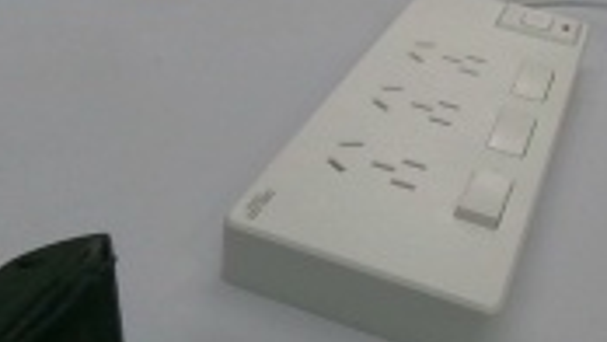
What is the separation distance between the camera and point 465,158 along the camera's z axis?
0.856ft

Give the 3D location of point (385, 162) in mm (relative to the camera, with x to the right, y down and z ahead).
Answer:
(28, -3, 255)

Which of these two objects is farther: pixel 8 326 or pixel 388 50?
pixel 388 50

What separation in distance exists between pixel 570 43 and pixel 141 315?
22.8 cm

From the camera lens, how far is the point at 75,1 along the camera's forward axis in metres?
0.392

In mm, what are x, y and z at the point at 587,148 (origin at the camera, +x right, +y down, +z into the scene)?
(123, -10, 318)

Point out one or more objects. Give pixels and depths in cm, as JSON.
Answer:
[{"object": "white power strip", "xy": [420, 158], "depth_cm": 25.9}]

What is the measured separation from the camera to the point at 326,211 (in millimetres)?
232

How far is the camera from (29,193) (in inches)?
10.62

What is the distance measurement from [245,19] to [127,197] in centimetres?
15.1

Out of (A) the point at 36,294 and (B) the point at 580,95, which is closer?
(A) the point at 36,294

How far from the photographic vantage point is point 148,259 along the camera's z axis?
246 millimetres

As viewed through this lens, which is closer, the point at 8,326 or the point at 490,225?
the point at 8,326

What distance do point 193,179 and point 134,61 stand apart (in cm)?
9.3

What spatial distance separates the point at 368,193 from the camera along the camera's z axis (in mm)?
241

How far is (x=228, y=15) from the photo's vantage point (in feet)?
1.294

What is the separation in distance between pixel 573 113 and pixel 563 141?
0.028m

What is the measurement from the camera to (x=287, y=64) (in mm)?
356
